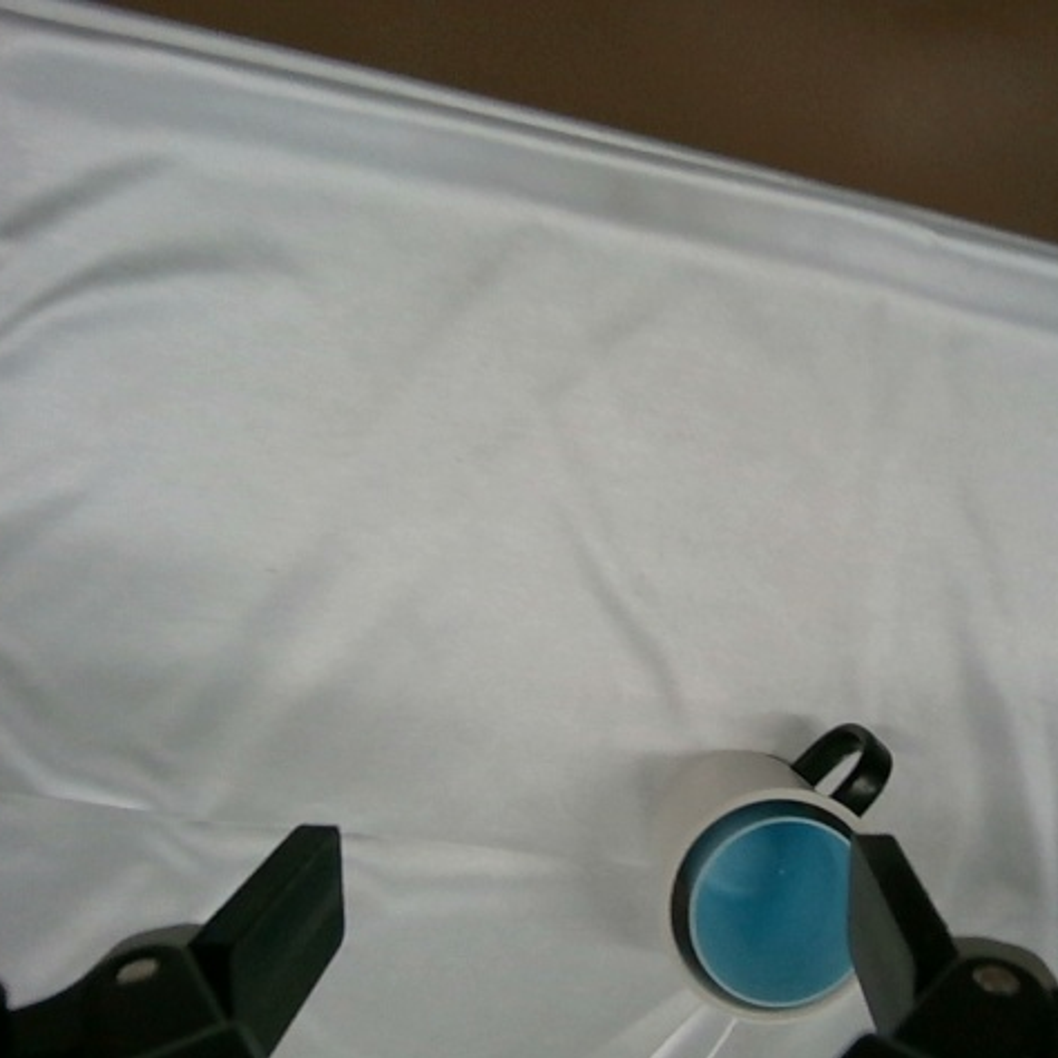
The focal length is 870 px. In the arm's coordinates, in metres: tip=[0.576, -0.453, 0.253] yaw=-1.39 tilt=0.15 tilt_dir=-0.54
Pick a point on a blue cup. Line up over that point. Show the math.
Blue cup: at (768, 916)
Going straight down, the gripper lands at: (580, 685)
Error right in the image ≈ 0.074 m
Error up in the image ≈ -0.086 m
Image right, in the arm's axes = (cos(yaw), sin(yaw)) = (cos(-1.39), sin(-1.39)) = (0.180, -0.984)
Image up, in the arm's axes = (-sin(yaw), cos(yaw)) = (0.984, 0.180)
Move = error right × image right + error up × image up = 0.074 × (0.180, -0.984) + (-0.086) × (0.984, 0.180) = (-0.071, -0.088) m
New position = tip + move = (0.576, -0.453) + (-0.071, -0.088) = (0.505, -0.541) m
Distance to move = √((-0.071)² + (-0.088)²) = 0.113 m
Already lined up (within 0.02 m)? 0.113 ≥ 0.02, so no
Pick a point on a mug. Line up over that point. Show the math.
Mug: at (713, 795)
Going straight down, the gripper lands at: (580, 685)
Error right in the image ≈ 0.055 m
Error up in the image ≈ -0.042 m
Image right, in the arm's axes = (cos(yaw), sin(yaw)) = (cos(-1.39), sin(-1.39)) = (0.180, -0.984)
Image up, in the arm's axes = (-sin(yaw), cos(yaw)) = (0.984, 0.180)
Move = error right × image right + error up × image up = 0.055 × (0.180, -0.984) + (-0.042) × (0.984, 0.180) = (-0.031, -0.062) m
New position = tip + move = (0.576, -0.453) + (-0.031, -0.062) = (0.545, -0.515) m
Distance to move = √((-0.031)² + (-0.062)²) = 0.069 m
Already lined up (within 0.02 m)? 0.069 ≥ 0.02, so no
